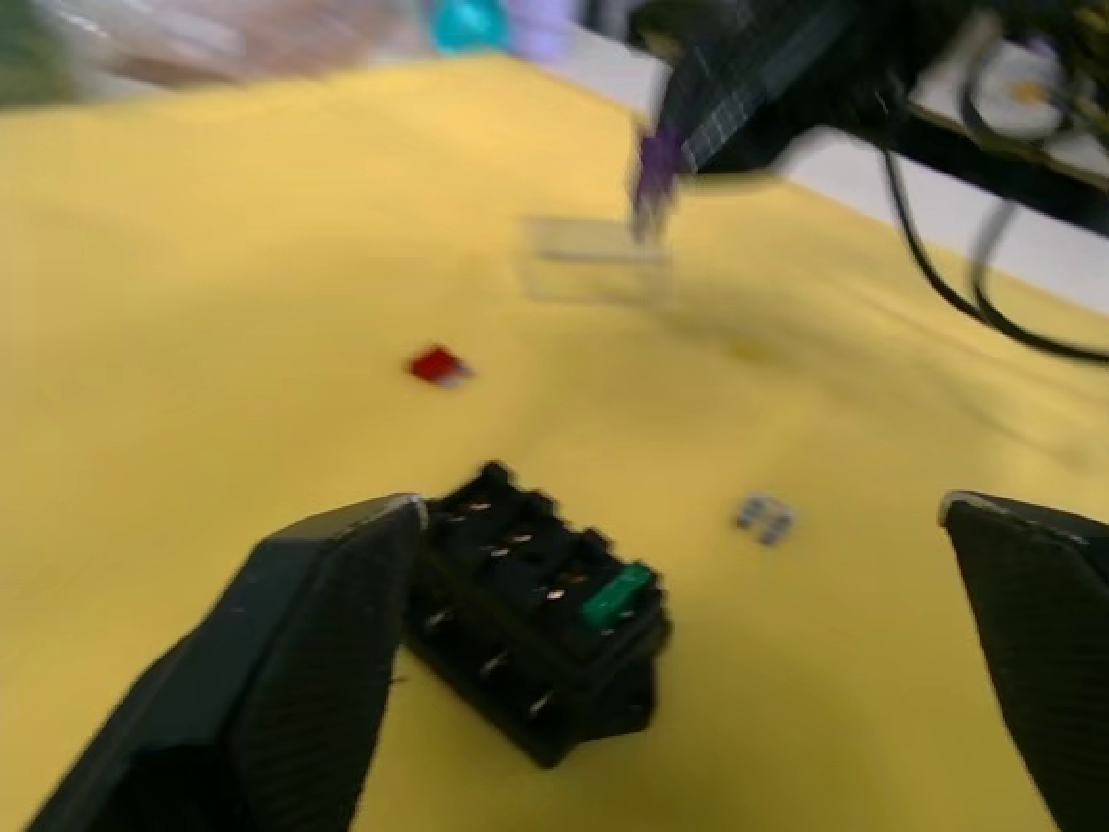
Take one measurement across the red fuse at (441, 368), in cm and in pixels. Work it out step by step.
True size ≈ 1.9 cm
Edges: (417, 354), (461, 381)
Size in pixels = √((461 - 417)² + (381 - 354)²) = 52 px
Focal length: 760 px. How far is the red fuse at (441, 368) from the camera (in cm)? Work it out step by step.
Distance from the camera = focal length × true size / size in pixels = 760 × 1.9 / 52 = 27.8 cm
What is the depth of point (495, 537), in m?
0.18
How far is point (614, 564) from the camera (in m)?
0.19
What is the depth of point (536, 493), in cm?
19.6
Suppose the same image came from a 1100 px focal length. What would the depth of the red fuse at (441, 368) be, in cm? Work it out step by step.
Distance from the camera = focal length × true size / size in pixels = 1100 × 1.9 / 52 = 40.2 cm
